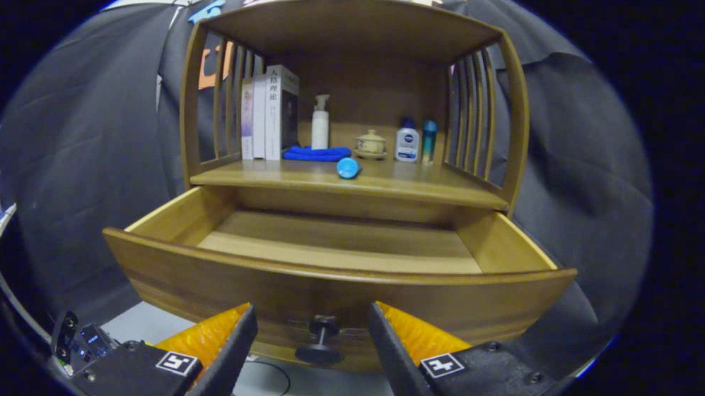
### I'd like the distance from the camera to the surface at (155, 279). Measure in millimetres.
In camera coordinates, the surface at (155, 279) has a depth of 139 mm.

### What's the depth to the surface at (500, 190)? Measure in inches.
The range from the camera to the surface at (500, 190) is 13.0 in.

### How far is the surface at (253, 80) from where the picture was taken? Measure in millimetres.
Relative to the camera, the surface at (253, 80) sits at a depth of 423 mm.

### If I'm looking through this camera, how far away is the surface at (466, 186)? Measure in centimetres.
Relative to the camera, the surface at (466, 186) sits at a depth of 38.6 cm.

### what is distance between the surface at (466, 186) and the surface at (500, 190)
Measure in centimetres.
A straight line from the surface at (466, 186) to the surface at (500, 190) would be 7.1 cm long.

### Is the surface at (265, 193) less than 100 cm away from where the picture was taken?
yes

